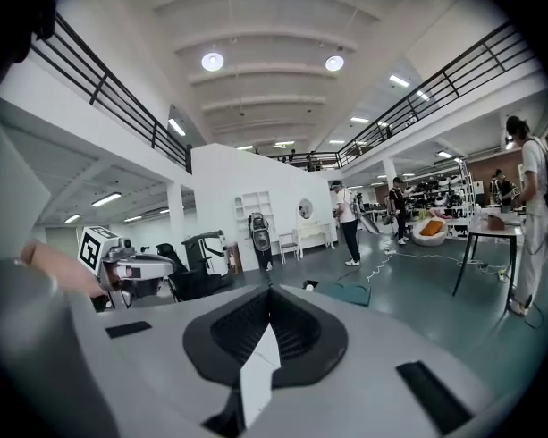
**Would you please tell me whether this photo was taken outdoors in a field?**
No, it's indoors.

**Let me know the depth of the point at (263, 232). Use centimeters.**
Around 268cm.

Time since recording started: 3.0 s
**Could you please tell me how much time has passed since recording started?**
3.0 seconds have passed since recording started.

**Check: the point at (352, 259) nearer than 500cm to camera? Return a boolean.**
true

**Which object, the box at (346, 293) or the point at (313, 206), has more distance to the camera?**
It's the point at (313, 206).

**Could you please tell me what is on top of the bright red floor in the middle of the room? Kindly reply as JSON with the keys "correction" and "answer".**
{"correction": "The floor is not bright red; it is a grey-green colour.", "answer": "People, furniture and a white cable are on the floor."}

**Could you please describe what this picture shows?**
A wide-angle view of a large, bright indoor space with white walls, an upper level with black railings, several people standing around, furniture and equipment, and part of a gripper in the foreground.

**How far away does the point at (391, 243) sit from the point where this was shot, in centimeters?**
Roughly 280cm from the viewpoint.

